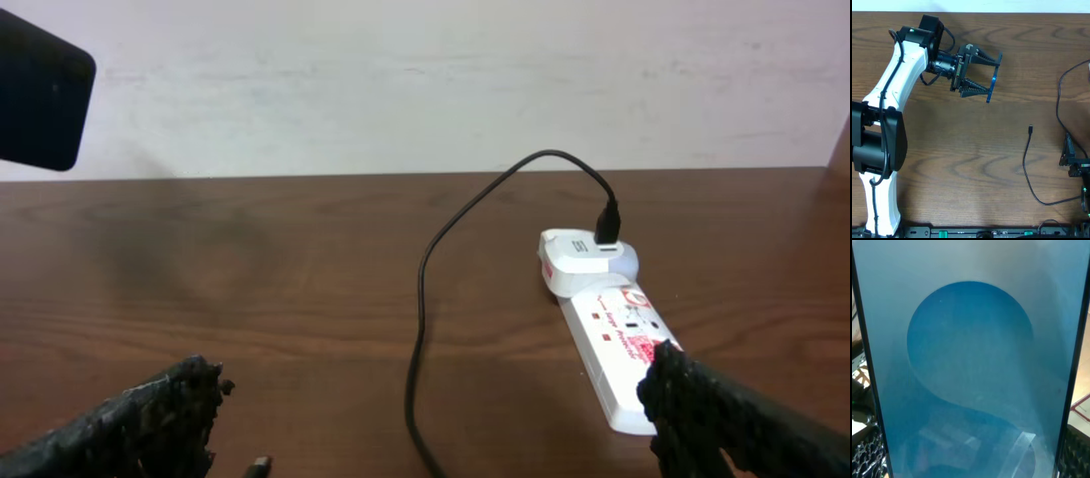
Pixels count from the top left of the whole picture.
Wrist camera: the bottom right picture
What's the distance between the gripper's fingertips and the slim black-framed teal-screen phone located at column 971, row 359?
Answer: Approximately 1.5 in
